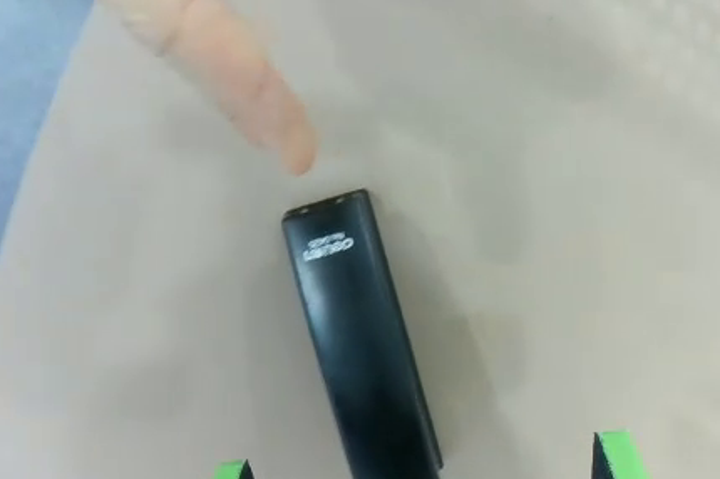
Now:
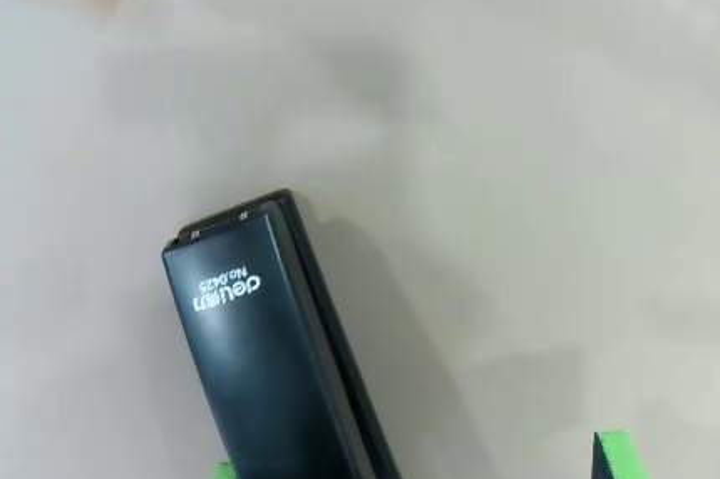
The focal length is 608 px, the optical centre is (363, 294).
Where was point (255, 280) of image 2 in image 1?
[349, 241]
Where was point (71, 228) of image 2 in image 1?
[196, 207]
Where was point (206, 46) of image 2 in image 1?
[313, 82]
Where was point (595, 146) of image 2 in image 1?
[587, 174]
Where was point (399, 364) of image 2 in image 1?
[436, 327]
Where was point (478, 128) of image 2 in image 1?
[503, 156]
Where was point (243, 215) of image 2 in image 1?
[339, 200]
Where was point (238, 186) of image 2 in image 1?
[329, 186]
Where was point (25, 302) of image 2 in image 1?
[150, 261]
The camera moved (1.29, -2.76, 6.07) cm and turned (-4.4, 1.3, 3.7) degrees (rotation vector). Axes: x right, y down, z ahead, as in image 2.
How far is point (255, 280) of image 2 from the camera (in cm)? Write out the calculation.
Same point in image 1: (349, 241)
Lens distortion: small
Without the rotation = (349, 241) rotated by (4.4, -1.3, -3.7) degrees = (330, 195)
Disparity in y = 195 - 280 = -85 px
Pixels from centre = 195 - 294 = -99 px
Depth = (focal length × move down - pixels from centre × move ahead) / disparity = (608 × (-2.76) - (-99) × 6.07) / (-85) = (-1678.08 - (-600.93)) / (-85) = -1077.15 / (-85) = 12.7 cm
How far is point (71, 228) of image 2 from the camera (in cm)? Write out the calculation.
Same point in image 1: (196, 207)
Lens distortion: too large to triangulate
Depth by eye ≈ 16.3 cm
